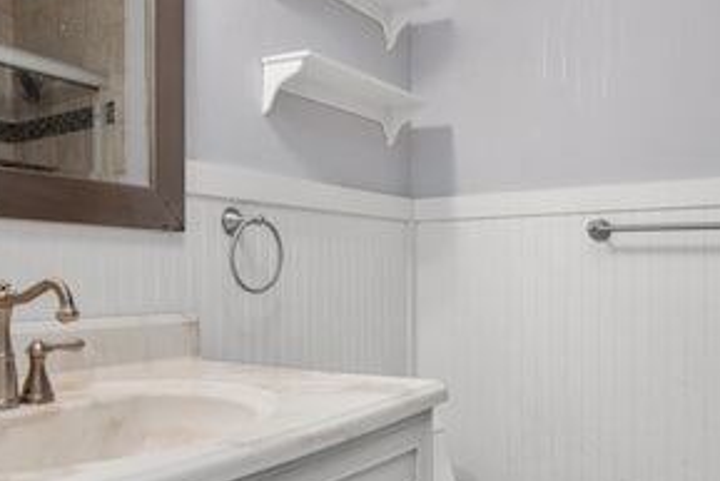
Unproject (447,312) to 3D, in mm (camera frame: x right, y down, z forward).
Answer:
(248, 211, 2053)

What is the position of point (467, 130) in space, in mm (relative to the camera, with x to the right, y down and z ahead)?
(302, -308, 2058)

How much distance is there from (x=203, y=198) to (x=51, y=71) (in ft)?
1.24

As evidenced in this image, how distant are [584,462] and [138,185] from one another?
129 centimetres

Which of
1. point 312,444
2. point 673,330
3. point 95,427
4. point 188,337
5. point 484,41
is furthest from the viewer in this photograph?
point 484,41

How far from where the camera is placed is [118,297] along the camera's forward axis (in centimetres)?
123

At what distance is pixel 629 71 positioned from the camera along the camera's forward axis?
1.82 m

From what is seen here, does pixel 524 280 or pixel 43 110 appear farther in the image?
pixel 524 280

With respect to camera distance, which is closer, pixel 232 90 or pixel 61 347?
pixel 61 347

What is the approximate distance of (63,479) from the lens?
21.2 inches

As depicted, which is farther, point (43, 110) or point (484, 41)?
point (484, 41)

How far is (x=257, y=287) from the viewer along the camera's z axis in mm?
1540

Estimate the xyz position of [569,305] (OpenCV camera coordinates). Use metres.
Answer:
(0.54, 0.17, 1.85)

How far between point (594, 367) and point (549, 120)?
653mm

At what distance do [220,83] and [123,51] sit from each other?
26 centimetres

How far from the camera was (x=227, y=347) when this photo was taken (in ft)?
4.81

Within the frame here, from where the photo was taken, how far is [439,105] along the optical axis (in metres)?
2.11

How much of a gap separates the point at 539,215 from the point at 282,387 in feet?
3.63

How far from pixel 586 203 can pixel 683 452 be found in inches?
25.3

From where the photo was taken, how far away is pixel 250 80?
156 cm

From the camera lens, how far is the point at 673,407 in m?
1.71

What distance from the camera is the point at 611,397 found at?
179cm

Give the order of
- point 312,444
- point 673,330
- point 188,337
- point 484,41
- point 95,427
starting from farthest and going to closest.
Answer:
point 484,41 > point 673,330 > point 188,337 > point 95,427 > point 312,444
